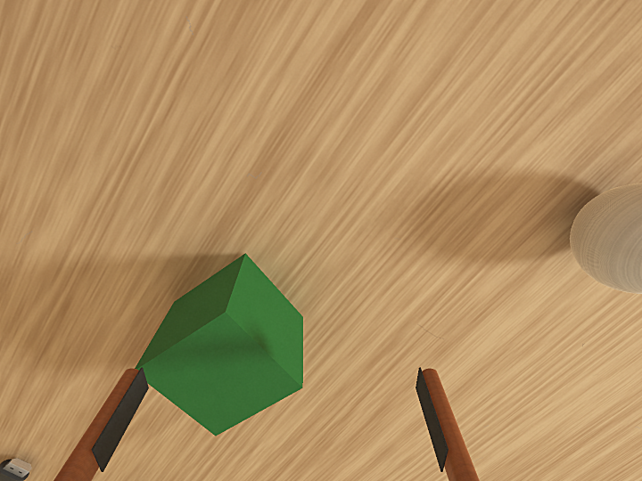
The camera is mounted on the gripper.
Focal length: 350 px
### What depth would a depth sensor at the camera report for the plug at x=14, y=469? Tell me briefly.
23.7 centimeters, roughly.

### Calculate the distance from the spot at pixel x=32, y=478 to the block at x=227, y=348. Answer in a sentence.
It comes to 23.9 centimeters.

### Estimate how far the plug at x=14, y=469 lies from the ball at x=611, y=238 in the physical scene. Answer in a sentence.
My estimate is 37.8 centimeters.

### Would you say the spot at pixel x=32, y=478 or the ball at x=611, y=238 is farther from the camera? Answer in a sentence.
The spot at pixel x=32, y=478 is more distant.

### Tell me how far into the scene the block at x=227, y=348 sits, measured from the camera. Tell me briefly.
Around 14.5 centimeters.

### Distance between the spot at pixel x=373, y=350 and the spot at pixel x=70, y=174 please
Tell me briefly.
About 18.7 centimeters, straight-line.

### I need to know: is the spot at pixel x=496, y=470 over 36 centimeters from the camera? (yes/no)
no

